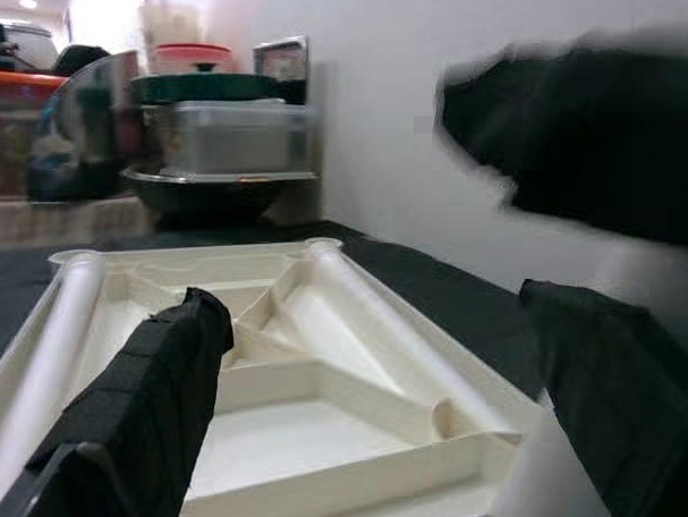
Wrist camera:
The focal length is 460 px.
The distance from the camera to pixel column 65, row 77 is 952 mm.
Pixel column 578, row 415 appears at a camera distance of 82 mm.
Pixel column 679, row 500 sits 63 mm from the camera.
In camera coordinates, pixel column 341, row 151 has a depth of 874 mm.
In camera coordinates, pixel column 291, row 134 has a depth of 895 mm.
